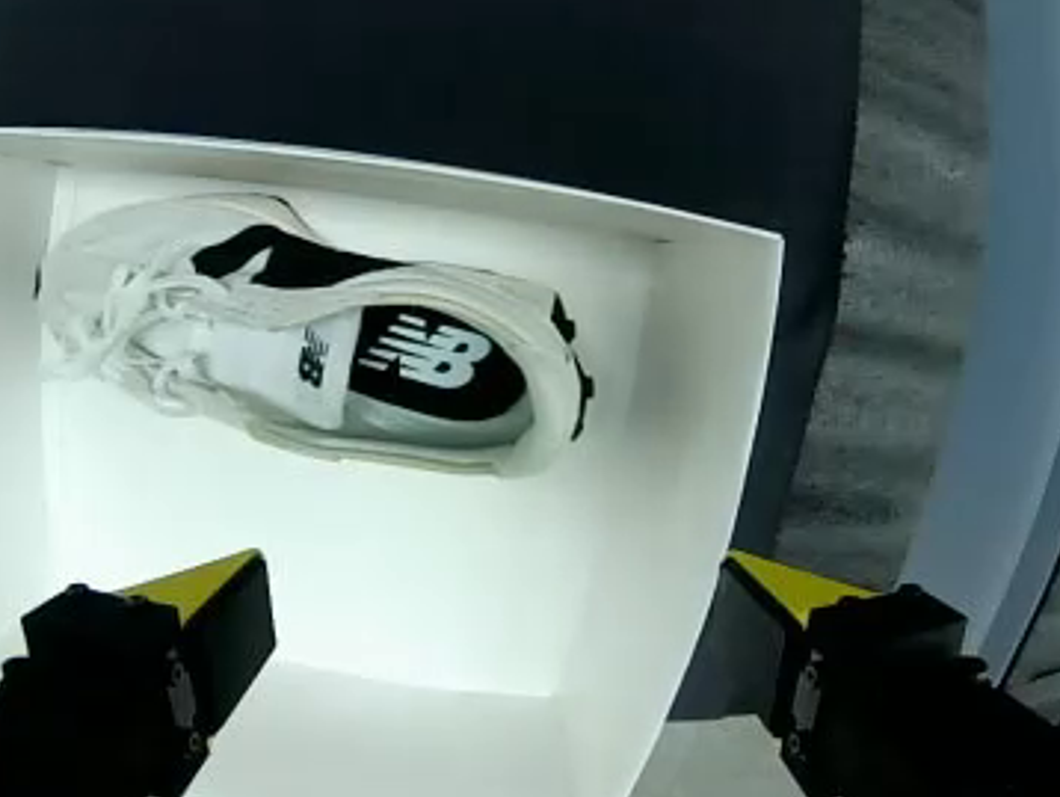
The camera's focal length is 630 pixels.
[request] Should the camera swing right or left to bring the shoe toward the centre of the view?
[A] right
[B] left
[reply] [B] left
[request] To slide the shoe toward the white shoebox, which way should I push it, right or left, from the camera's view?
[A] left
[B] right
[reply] [B] right
